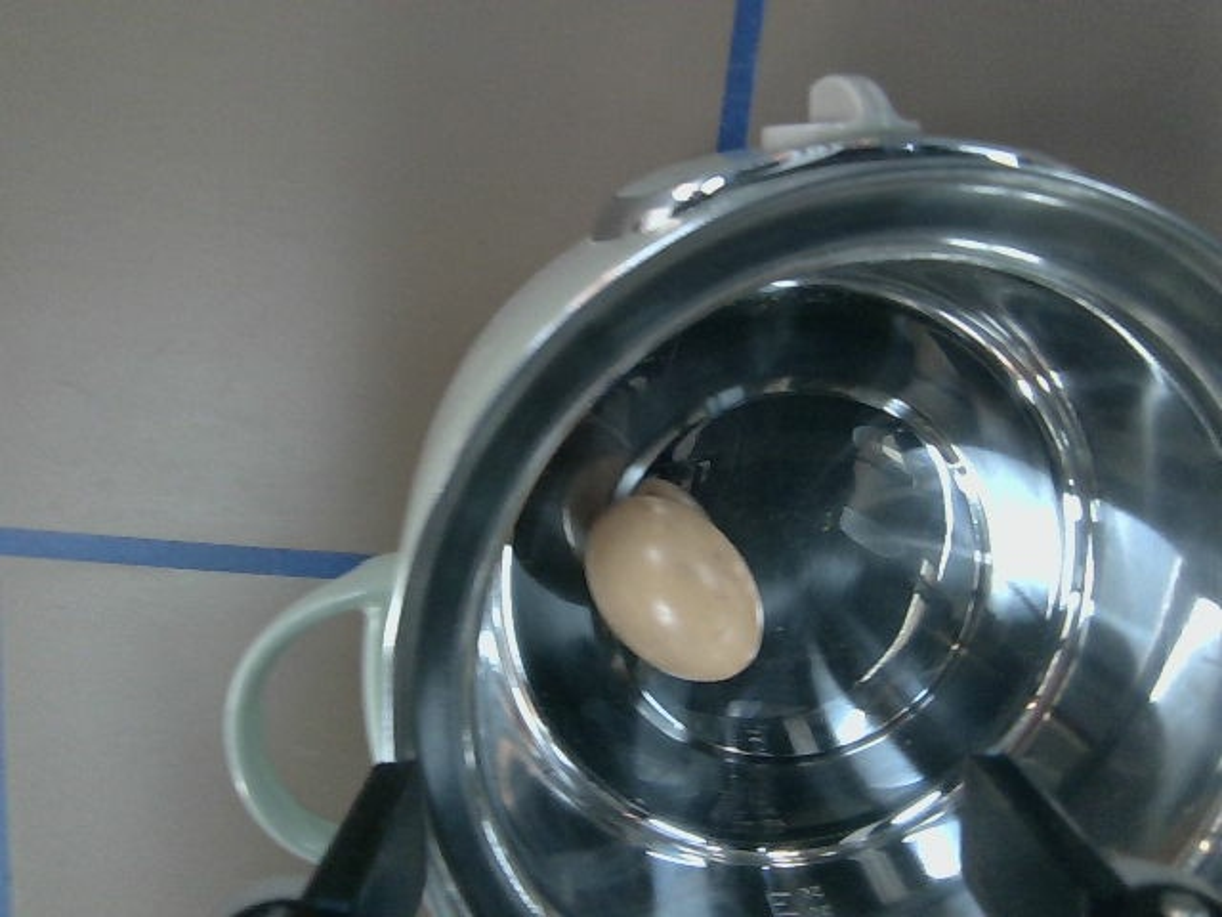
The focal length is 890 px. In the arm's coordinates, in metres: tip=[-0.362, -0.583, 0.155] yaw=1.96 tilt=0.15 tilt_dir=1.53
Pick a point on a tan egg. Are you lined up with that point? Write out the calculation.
Tan egg: at (673, 587)
Spot straight below the gripper: (619, 613)
Offset right in the image ≈ 0.015 m
Offset up in the image ≈ 0.009 m
Image right, in the arm's axes = (cos(yaw), sin(yaw)) = (cos(1.96), sin(1.96)) = (-0.379, 0.925)
Image up, in the arm's axes = (-sin(yaw), cos(yaw)) = (-0.925, -0.379)
Move = offset right × image right + offset up × image up = 0.015 × (-0.379, 0.925) + 0.009 × (-0.925, -0.379) = (-0.014, 0.010) m
Goal = tip + move = (-0.362, -0.583) + (-0.014, 0.010) = (-0.376, -0.573) m
Length of the move = √((-0.014)² + 0.010²) = 0.017 m
Lined up (within 0.02 m)? 0.017 < 0.02, so yes
